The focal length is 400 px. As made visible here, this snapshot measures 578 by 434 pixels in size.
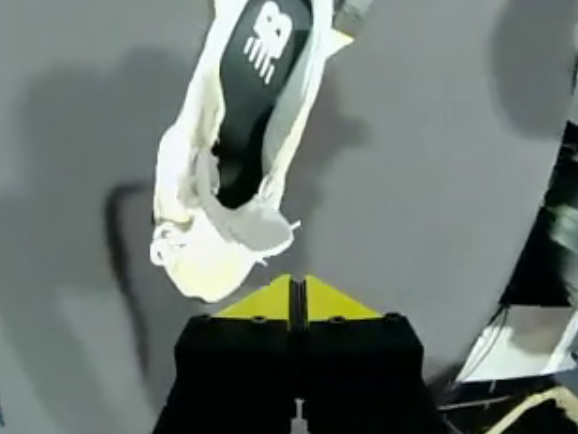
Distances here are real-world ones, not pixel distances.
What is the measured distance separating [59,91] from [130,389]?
0.346 meters

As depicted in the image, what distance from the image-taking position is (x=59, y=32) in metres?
0.294

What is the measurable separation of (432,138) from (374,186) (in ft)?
0.251

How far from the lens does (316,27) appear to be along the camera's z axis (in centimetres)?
24.1

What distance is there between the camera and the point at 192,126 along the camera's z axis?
263 millimetres

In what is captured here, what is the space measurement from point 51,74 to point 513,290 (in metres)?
0.938

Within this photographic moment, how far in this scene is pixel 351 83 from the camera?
344 mm

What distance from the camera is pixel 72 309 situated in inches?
15.22

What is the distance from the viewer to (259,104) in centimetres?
30.8

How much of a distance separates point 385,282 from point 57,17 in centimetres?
42.4

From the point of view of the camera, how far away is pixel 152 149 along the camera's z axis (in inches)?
13.49

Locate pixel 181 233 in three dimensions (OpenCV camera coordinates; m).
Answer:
(-0.081, 0.015, 0.292)

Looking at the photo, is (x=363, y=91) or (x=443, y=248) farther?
(x=443, y=248)

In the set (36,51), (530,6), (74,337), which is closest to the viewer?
(36,51)

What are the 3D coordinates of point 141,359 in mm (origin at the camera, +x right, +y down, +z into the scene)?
(-168, 170, 416)

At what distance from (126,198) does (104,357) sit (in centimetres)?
20.4

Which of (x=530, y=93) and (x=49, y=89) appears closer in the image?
(x=49, y=89)

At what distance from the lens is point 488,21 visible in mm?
336

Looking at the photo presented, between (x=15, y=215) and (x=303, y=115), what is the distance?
318mm

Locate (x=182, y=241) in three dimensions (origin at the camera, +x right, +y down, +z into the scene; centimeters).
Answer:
(-8.0, 2.0, 29.5)

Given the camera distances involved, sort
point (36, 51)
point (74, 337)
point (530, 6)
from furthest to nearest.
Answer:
point (74, 337)
point (530, 6)
point (36, 51)

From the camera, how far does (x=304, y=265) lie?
0.398 metres

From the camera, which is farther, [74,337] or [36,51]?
[74,337]
